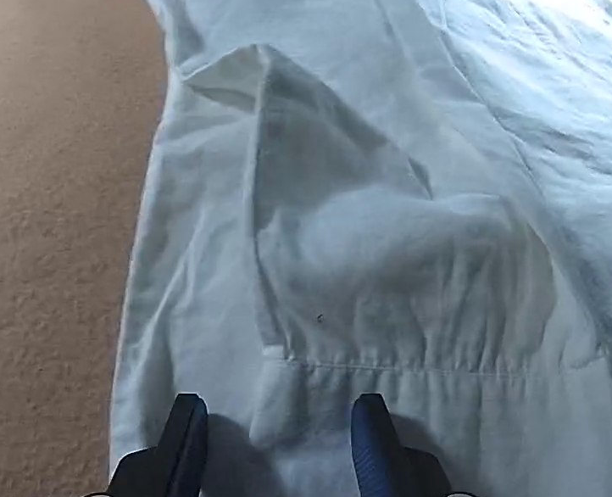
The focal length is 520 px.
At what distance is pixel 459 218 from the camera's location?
15.8cm

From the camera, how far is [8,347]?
126mm

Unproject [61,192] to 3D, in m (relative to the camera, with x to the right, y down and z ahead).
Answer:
(-0.081, -0.019, 0.158)

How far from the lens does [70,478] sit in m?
0.111

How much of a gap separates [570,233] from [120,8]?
22.6 cm

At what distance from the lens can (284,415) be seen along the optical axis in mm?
123

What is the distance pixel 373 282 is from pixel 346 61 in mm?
102

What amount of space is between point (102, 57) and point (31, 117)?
4.5 centimetres

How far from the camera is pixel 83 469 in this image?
113 millimetres

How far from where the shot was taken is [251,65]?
182 mm

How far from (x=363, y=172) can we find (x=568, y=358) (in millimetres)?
88

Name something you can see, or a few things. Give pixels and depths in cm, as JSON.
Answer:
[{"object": "white garment", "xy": [459, 186], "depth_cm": 17.4}]

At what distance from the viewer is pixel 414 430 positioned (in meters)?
0.128

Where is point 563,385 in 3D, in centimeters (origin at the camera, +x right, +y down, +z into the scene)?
(7.7, 4.0, 13.7)

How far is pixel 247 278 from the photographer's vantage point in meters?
0.142

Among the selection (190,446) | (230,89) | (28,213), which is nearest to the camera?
(190,446)

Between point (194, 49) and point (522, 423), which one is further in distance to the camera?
point (194, 49)

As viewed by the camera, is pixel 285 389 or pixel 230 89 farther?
pixel 230 89
